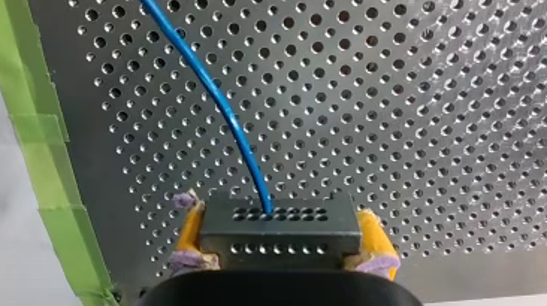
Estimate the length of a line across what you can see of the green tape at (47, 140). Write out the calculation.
Real size ≈ 4.1 cm
Endpoints: (21, 149), (66, 135)
Size in the image = sqrt((66 - 21)^2 + (149 - 135)^2) = 47 px
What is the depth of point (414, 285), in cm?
45.4
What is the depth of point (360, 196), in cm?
40.2
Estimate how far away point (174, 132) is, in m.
0.373
